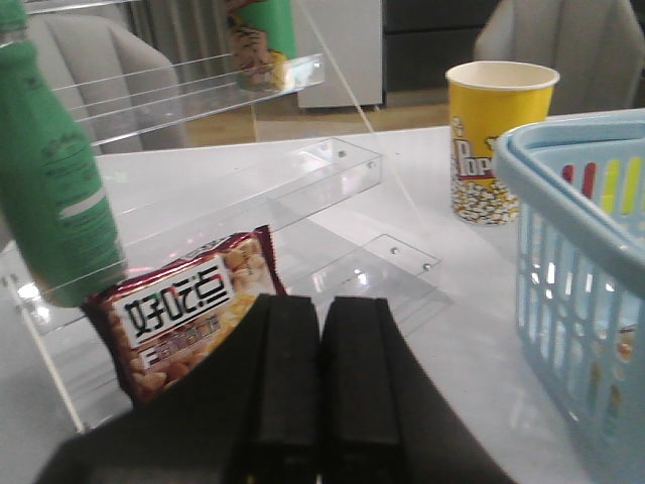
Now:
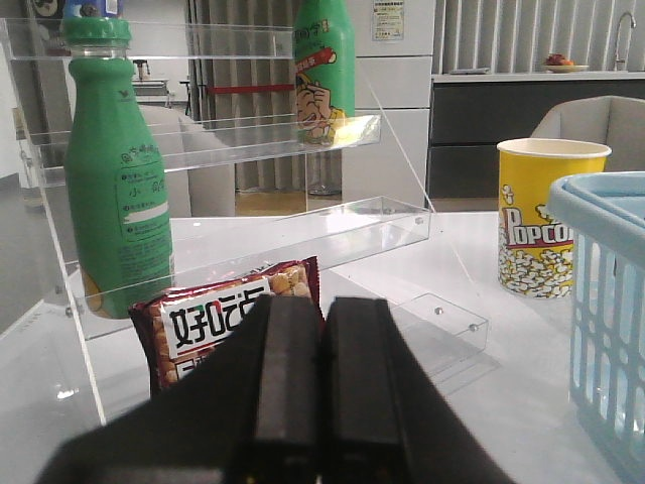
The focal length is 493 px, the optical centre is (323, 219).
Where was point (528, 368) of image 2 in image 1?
[478, 302]
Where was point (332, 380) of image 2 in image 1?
on the gripper
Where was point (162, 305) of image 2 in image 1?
[115, 298]
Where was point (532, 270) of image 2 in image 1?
[482, 200]
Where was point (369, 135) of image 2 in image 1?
[313, 77]
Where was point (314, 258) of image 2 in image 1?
[266, 227]
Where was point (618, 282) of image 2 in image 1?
[558, 249]
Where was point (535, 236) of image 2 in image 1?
[485, 168]
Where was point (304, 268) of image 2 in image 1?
[257, 239]
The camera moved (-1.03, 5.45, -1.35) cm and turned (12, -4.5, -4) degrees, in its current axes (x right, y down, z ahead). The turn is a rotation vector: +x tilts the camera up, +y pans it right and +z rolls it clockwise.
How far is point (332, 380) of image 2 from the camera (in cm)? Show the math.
Same point in image 1: it moves with the camera, so can't triangulate
Depth by eye: about 8.3 cm
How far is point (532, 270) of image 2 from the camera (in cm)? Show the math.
Same point in image 1: (482, 200)
Lens distortion: small
With the camera's turn undone = (482, 200) rotated by (-12, 4.5, 4) degrees = (526, 318)
Disparity in y = 318 - 270 = 48 px
Pixels from centre = 318 - 219 = 99 px
Depth = (focal length * move down - pixels from centre * move ahead) / disparity = (493 * 5.45 - 99 * (-1.35)) / 48 = (2686.85 - (-133.65)) / 48 = 2820.5 / 48 = 58.8 cm
